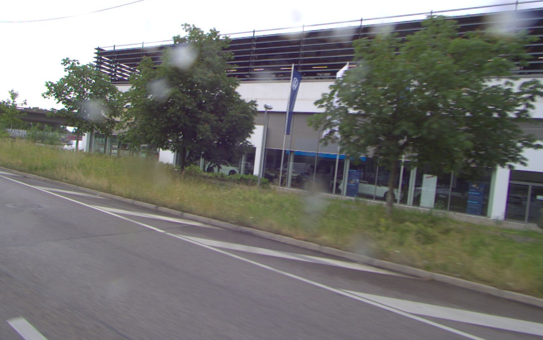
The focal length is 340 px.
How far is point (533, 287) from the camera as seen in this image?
239 inches

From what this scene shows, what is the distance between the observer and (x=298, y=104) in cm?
2748

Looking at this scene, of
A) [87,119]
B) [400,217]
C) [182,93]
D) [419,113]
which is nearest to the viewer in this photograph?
[419,113]

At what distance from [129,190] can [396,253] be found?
329 inches

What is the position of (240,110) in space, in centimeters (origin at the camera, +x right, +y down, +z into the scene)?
(-136, -250, 1477)

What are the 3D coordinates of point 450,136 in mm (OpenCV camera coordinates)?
(4402, -784, 8658)

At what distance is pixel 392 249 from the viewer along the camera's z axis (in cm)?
727

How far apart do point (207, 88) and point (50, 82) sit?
12.2m

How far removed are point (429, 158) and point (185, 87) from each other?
9.81 m

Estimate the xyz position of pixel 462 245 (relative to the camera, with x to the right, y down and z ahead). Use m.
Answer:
(4.07, 1.55, 7.50)

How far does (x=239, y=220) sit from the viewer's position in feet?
28.6

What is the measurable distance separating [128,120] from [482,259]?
14721 millimetres

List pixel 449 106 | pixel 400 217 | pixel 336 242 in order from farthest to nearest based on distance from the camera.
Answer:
pixel 400 217, pixel 449 106, pixel 336 242

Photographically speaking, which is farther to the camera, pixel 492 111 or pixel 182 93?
pixel 182 93

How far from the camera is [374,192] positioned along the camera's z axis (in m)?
26.6

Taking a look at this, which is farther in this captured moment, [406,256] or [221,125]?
[221,125]

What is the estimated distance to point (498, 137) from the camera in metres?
10.8

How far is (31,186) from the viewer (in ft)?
34.0

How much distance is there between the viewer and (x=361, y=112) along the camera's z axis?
9.56m

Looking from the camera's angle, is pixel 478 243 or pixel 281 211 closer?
pixel 478 243

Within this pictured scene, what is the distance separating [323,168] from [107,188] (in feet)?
123

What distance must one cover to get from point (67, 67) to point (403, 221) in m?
21.8

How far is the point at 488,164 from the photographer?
10496 mm
